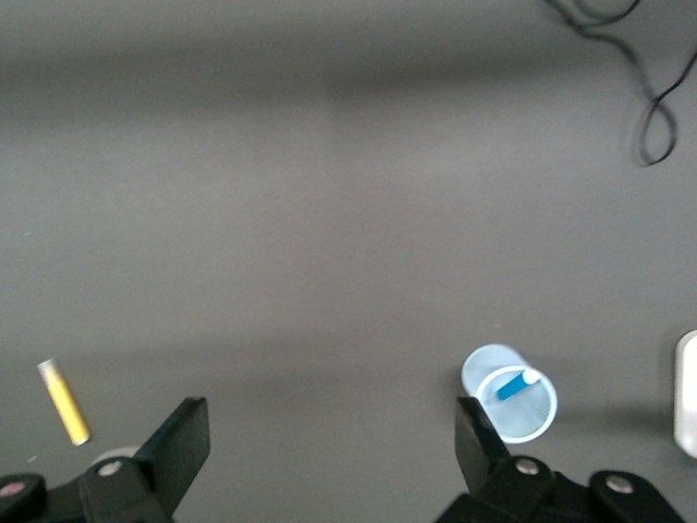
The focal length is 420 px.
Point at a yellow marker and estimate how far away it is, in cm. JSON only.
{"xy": [65, 402], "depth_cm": 61.4}
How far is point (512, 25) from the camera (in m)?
0.504
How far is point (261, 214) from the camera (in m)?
0.558
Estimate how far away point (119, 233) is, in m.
0.577
